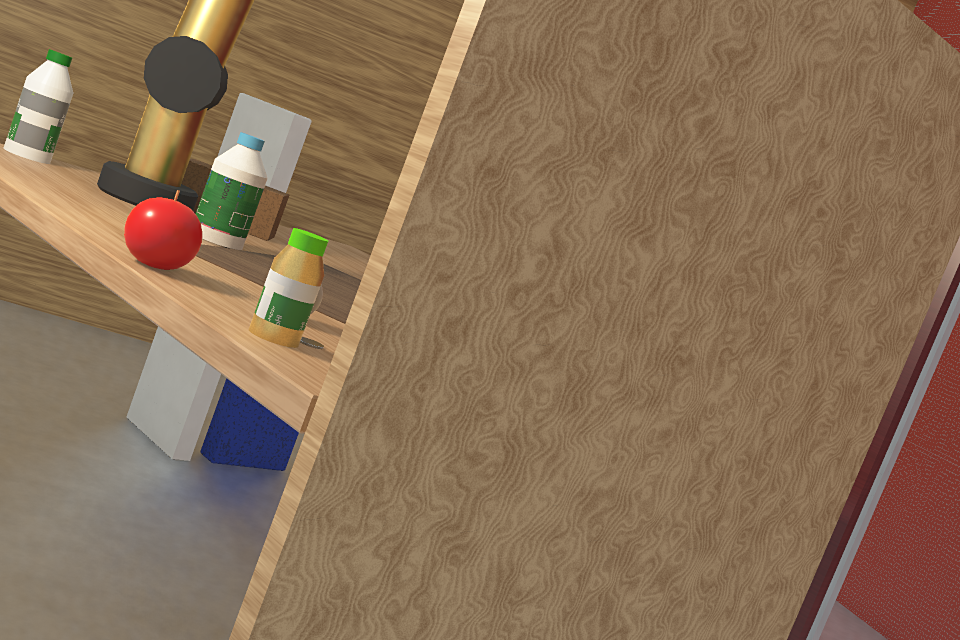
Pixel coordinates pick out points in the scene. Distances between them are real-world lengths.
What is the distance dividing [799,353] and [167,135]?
2.662 ft

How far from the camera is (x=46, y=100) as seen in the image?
4.862 feet

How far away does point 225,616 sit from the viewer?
2185mm

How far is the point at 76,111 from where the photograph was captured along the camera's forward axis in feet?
12.426

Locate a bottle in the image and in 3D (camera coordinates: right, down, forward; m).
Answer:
[290, 290], at (-0.151, -0.024, 0.930)

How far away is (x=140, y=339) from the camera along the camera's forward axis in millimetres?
4022

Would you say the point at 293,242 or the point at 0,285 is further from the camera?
the point at 0,285

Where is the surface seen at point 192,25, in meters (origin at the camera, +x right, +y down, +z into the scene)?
(-0.354, -0.362, 1.436)

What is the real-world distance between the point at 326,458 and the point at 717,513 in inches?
19.15

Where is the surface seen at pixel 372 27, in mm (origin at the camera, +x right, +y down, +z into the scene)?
(-371, -1008, 4025)

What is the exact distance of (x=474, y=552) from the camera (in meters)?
0.916

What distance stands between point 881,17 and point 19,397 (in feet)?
8.216

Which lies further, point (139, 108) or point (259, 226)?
point (139, 108)

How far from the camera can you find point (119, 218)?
4.213 feet

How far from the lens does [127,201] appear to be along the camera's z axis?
1.436 metres

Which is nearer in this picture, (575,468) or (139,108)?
(575,468)

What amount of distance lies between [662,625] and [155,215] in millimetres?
613

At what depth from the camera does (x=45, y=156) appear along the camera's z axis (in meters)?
1.506
